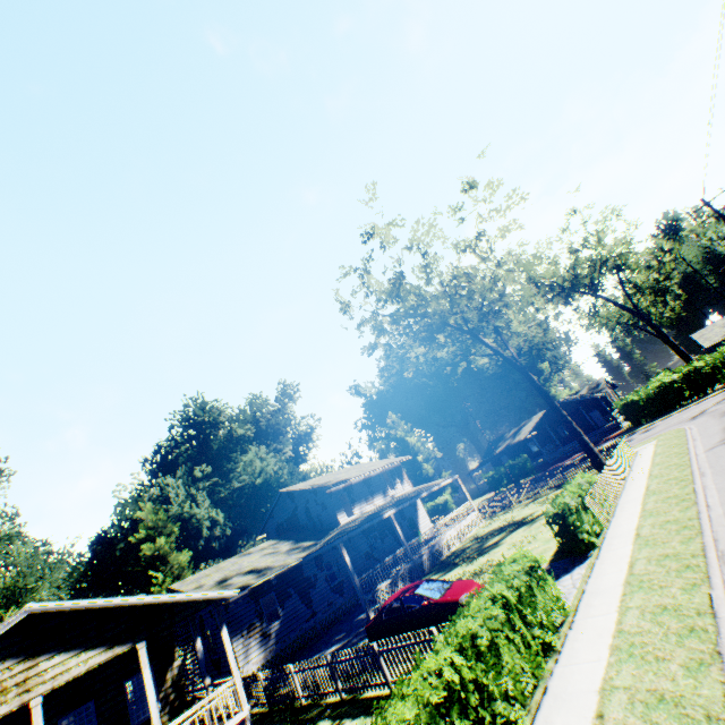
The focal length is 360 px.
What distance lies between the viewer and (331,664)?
40.4ft

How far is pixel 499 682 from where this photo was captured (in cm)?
696

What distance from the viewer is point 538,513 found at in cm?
2328

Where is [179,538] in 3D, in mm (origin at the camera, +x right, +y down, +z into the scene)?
(-19967, 19225, 39562)

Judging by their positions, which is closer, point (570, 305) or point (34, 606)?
point (34, 606)

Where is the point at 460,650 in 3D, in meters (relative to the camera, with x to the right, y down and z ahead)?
(1.85, 5.45, 6.85)

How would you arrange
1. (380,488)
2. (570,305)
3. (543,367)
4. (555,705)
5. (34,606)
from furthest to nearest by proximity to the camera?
(543,367) → (570,305) → (380,488) → (34,606) → (555,705)

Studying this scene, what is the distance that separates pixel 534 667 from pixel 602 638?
1676mm

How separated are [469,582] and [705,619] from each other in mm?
7648

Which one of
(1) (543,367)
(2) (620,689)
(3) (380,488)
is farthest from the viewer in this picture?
(1) (543,367)

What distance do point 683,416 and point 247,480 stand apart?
4240 cm

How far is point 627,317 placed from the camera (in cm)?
6512

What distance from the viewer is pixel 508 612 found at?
8.10 m

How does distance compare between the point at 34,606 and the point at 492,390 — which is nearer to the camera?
the point at 34,606

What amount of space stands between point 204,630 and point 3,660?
551 inches

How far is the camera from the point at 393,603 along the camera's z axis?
45.0 ft

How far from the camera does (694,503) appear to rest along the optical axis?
39.1ft

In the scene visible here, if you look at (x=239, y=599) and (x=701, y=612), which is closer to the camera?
(x=701, y=612)

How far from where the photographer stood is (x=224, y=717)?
1177 cm

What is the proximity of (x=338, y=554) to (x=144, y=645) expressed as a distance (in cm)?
1633

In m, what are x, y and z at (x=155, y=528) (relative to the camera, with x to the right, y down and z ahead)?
(-19.32, 15.51, 33.88)

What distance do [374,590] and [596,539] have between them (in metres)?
12.7

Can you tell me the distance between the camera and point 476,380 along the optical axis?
73.5m
